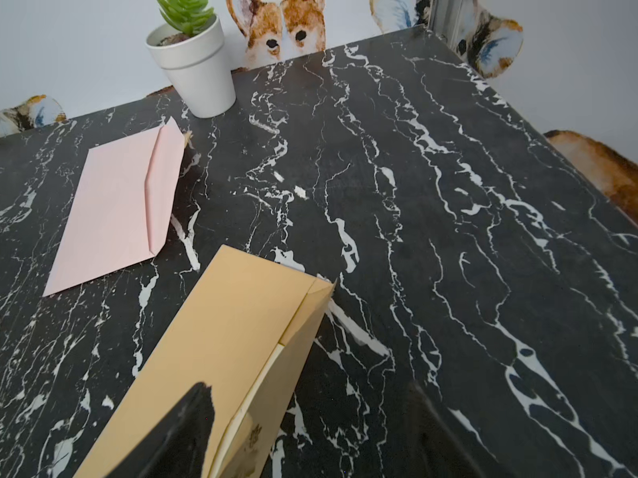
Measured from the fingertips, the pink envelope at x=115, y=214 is 30 cm away.
